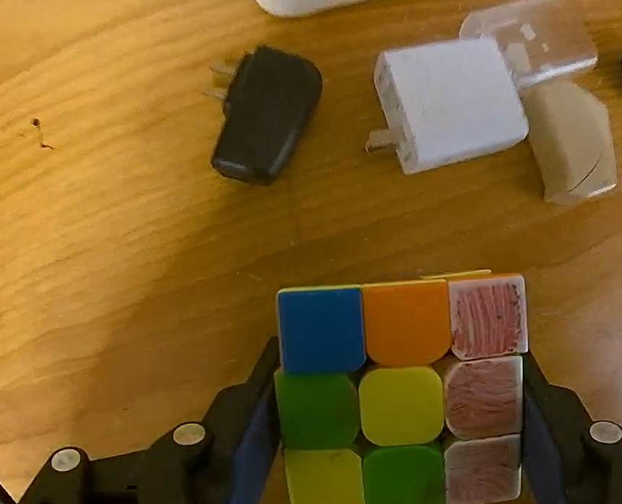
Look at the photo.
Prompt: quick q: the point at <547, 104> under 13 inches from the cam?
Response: Yep

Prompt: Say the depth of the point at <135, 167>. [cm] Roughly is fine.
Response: 20 centimeters

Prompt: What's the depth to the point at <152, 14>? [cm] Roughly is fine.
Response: 20 centimeters

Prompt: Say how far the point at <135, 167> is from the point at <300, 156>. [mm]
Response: 81 millimeters

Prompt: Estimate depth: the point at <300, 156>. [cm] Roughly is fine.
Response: 20 centimeters

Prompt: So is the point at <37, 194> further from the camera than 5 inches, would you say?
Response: Yep

